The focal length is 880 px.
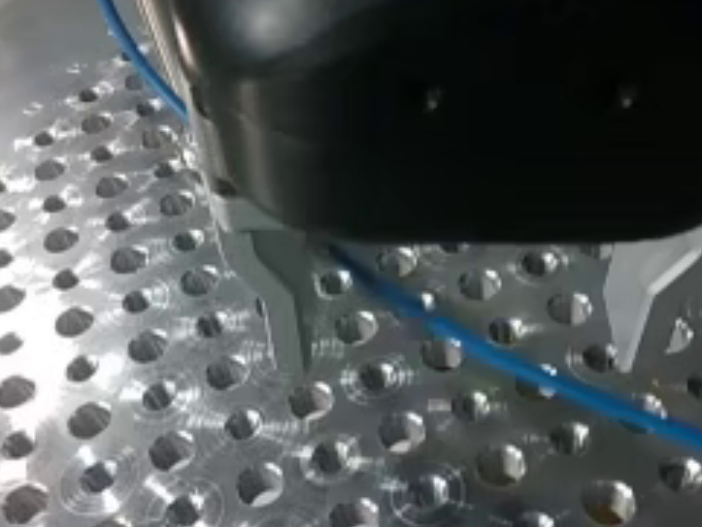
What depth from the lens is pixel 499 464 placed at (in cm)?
16.0

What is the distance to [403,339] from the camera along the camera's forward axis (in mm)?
184

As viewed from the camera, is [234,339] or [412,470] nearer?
[412,470]

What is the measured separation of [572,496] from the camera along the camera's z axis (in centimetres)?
15.4

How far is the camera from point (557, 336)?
17.8cm

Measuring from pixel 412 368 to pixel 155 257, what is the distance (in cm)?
7.1

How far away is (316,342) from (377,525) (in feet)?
0.147

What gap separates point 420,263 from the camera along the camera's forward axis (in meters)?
0.197

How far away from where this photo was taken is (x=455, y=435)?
6.53 inches

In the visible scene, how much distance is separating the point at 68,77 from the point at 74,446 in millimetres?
131

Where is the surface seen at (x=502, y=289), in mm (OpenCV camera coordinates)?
(32, 6, 188)

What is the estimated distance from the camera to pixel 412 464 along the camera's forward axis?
0.535 feet

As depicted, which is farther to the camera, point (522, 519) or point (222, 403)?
point (222, 403)

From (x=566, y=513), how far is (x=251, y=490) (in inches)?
2.29

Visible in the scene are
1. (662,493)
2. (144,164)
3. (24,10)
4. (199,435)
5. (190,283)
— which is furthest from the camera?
(24,10)

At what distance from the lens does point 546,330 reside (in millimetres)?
179

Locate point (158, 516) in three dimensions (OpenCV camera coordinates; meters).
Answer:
(-0.036, 0.047, 0.164)

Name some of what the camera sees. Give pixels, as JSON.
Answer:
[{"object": "blue cable", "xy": [648, 420]}]
